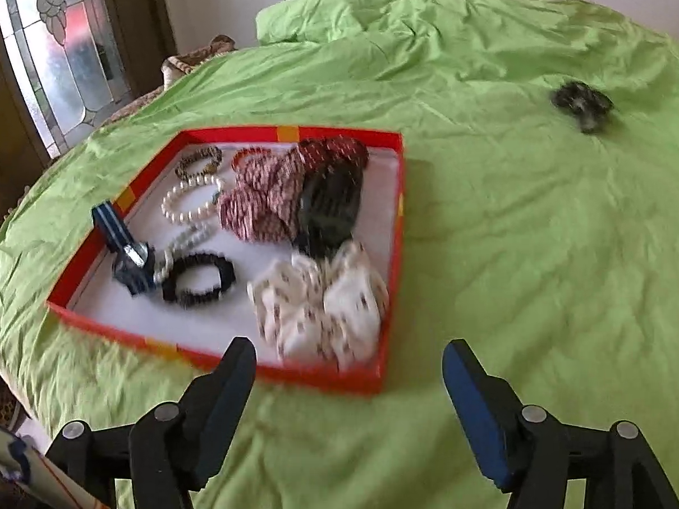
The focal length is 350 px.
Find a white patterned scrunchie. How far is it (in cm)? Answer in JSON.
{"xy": [321, 304], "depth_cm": 19.2}
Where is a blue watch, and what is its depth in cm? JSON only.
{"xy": [128, 253], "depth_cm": 24.6}
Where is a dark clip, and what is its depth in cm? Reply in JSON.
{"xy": [328, 209], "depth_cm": 23.5}
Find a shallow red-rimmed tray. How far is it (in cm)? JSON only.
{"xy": [393, 259], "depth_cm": 22.8}
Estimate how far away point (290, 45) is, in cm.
60.7
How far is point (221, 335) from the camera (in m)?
0.209
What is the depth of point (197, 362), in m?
0.183
